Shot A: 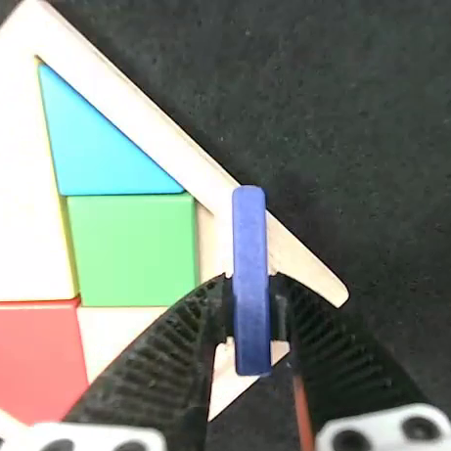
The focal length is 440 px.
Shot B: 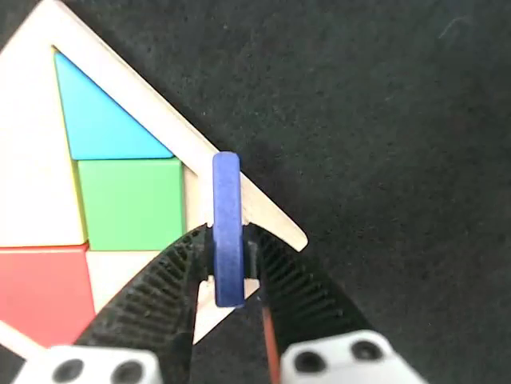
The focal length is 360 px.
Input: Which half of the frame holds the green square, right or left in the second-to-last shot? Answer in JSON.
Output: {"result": "left"}
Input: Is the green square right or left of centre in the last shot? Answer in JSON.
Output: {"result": "left"}
